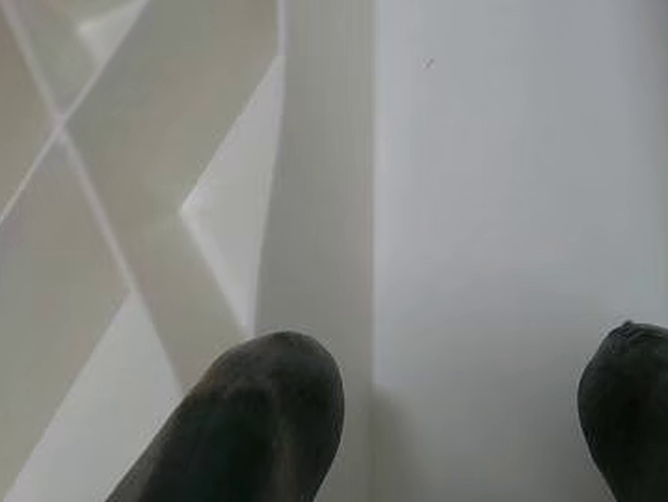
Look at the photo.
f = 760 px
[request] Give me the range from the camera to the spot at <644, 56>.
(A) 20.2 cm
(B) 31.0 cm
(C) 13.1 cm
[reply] C
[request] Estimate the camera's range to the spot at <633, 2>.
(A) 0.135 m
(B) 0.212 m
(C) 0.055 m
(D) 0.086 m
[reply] A
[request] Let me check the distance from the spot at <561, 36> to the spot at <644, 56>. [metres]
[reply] 0.017 m
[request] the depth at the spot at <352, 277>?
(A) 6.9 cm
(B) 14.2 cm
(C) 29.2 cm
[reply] B
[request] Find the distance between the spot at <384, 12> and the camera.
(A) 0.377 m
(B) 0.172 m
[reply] B
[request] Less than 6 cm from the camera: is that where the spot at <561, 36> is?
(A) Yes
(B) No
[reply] B
